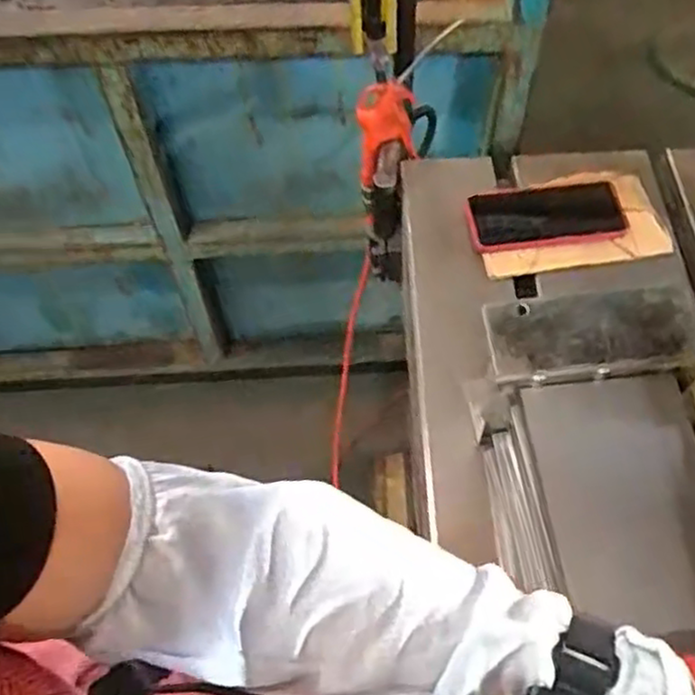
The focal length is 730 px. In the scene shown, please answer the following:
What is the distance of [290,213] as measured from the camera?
133.3cm

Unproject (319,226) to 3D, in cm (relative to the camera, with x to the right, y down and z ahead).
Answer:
(-5.2, -22.5, 135.2)

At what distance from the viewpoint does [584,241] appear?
768 millimetres

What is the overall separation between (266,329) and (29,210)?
22.59 inches

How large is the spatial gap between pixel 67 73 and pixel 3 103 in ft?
0.50

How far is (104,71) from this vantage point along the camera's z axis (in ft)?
3.36

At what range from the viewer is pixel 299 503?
33.6 centimetres

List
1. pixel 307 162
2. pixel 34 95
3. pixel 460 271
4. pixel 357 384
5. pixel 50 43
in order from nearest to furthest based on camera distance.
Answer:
pixel 460 271, pixel 50 43, pixel 34 95, pixel 307 162, pixel 357 384

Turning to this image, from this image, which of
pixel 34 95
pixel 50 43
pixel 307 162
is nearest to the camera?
pixel 50 43

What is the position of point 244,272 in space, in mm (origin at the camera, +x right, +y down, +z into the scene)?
(-222, -162, 1571)

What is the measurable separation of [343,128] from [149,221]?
43.1cm

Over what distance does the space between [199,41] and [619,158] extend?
1.882 feet

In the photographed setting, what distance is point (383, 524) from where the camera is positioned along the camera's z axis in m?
0.35

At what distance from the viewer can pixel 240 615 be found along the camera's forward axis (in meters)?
0.33

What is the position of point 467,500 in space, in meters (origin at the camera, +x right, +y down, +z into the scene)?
(0.116, 0.147, 0.691)

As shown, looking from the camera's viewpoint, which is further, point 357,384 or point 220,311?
point 357,384

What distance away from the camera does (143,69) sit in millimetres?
1044

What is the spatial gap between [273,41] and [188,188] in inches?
14.71

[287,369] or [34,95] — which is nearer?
[34,95]

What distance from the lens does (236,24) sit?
959 mm

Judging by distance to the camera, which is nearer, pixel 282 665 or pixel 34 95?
pixel 282 665

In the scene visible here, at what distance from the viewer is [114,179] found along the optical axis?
1.24 meters
